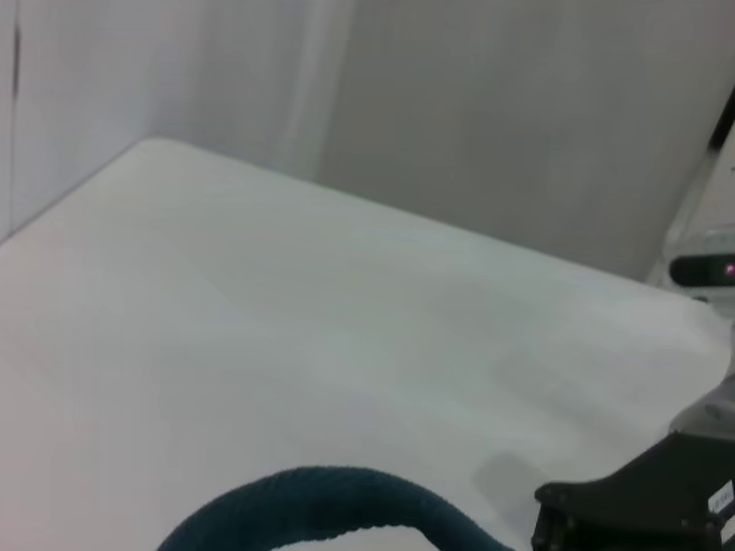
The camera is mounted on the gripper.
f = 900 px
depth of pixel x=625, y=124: About 1.62 meters.
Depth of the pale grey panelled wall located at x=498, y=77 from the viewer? About 1.57 meters.
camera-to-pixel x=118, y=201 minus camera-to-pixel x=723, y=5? About -0.80 meters.
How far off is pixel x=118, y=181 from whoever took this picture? About 0.75 meters.
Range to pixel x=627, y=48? About 1.55 meters.
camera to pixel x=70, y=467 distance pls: About 0.48 meters.
